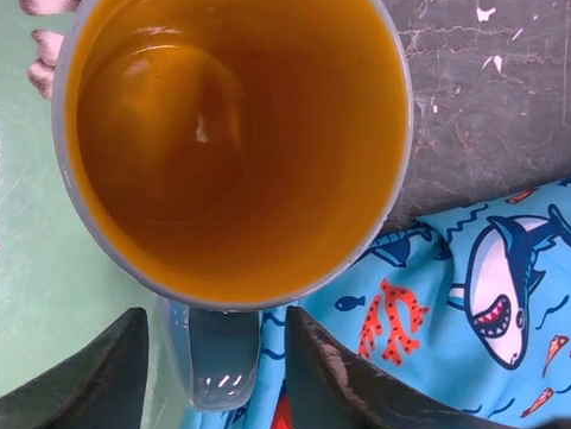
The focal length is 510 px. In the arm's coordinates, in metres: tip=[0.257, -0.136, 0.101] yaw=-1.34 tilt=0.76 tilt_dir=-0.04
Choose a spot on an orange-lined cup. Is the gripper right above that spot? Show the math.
Orange-lined cup: pixel (242, 231)
Spot straight below the gripper: (213, 320)
Offset right in the picture ≈ 0.014 m
Offset up in the picture ≈ 0.023 m
Picture right, in the arm's axes = (cos(yaw), sin(yaw)) = (cos(-1.34), sin(-1.34)) = (0.229, -0.973)
Picture up, in the arm's axes = (-sin(yaw), cos(yaw)) = (0.973, 0.229)
Move = offset right · picture right + offset up · picture up = 0.014 · (0.229, -0.973) + 0.023 · (0.973, 0.229) = (0.026, -0.008) m
Target = tip + move = (0.257, -0.136) + (0.026, -0.008) = (0.283, -0.144) m
Distance to move = √(0.026² + (-0.008)²) = 0.027 m
Lined up (within 0.02 m)? 0.027 ≥ 0.02, so no
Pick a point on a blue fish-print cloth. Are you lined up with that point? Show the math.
Blue fish-print cloth: pixel (511, 304)
Spot straight below the gripper: (213, 320)
Offset right in the picture ≈ 0.147 m
Offset up in the picture ≈ -0.017 m, ignoring height (the point only appears above the landing spot because of the viewpoint)
Picture right, in the arm's axes = (cos(yaw), sin(yaw)) = (cos(-1.34), sin(-1.34)) = (0.229, -0.973)
Picture up, in the arm's axes = (-sin(yaw), cos(yaw)) = (0.973, 0.229)
Move = offset right · picture right + offset up · picture up = 0.147 · (0.229, -0.973) + (-0.017) · (0.973, 0.229) = (0.017, -0.147) m
Target = tip + move = (0.257, -0.136) + (0.017, -0.147) = (0.274, -0.283) m
Distance to move = √(0.017² + (-0.147)²) = 0.148 m
Lined up (within 0.02 m)? 0.148 ≥ 0.02, so no
